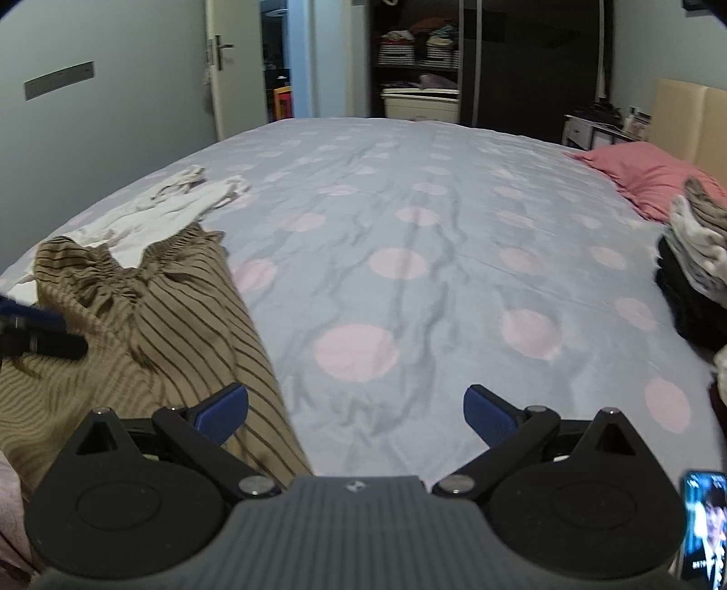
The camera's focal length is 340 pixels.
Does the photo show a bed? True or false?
True.

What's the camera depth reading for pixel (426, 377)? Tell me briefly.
Estimated at 27.2 cm.

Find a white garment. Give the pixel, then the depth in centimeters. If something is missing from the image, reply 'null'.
(171, 208), 52.1 cm

